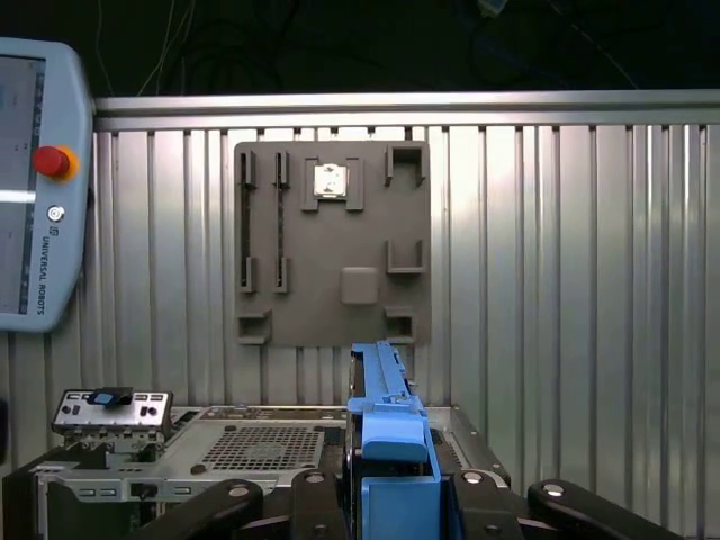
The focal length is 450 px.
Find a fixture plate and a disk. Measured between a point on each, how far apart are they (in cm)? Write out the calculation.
Fixture plate: pixel (332, 241), depth ≈ 47.2 cm
Disk: pixel (388, 432), depth ≈ 12.1 cm
Difference in the image plane ≈ 8.8 cm
Depth difference = 47.2 - 12.1 = 35.1 cm
Total distance = √(difference in the image plane² + depth difference²) = √(8.8² + 35.1²) = 36.2 cm
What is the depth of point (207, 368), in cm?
48.7
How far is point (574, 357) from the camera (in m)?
0.484
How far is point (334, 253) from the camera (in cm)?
47.3
